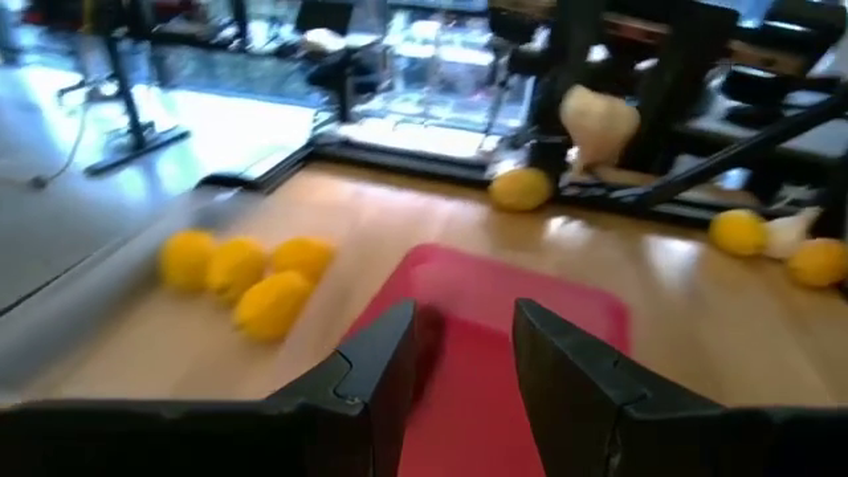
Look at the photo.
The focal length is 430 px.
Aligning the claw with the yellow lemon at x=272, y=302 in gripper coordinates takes 14.0 cm to the left and 11.3 cm down.
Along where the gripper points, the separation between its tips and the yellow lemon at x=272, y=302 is 21.9 cm.
